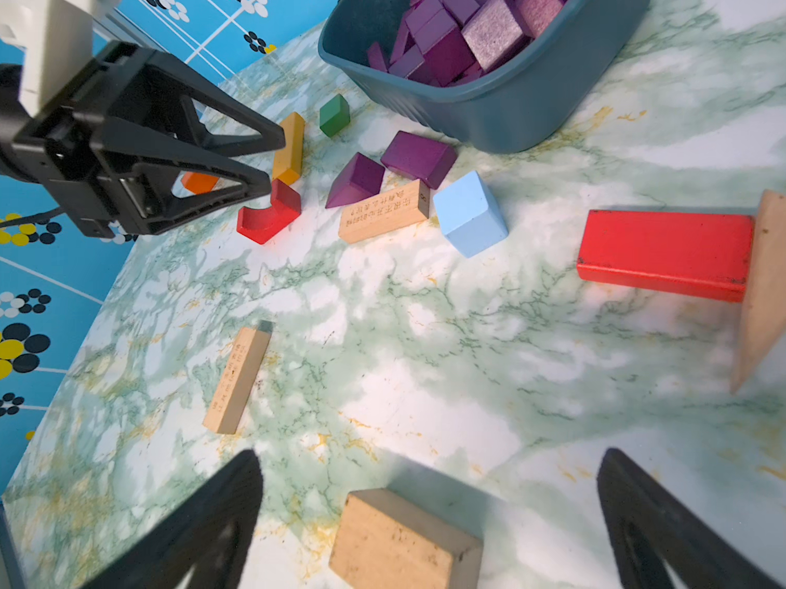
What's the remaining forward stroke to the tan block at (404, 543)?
0.017 meters

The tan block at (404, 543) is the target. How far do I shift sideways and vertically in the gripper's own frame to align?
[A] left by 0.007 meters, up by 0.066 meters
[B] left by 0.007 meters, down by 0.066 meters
B

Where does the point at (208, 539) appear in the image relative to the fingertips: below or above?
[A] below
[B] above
A

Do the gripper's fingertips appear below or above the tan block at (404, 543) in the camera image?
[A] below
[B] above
B

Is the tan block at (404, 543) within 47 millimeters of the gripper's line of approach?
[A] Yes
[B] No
B

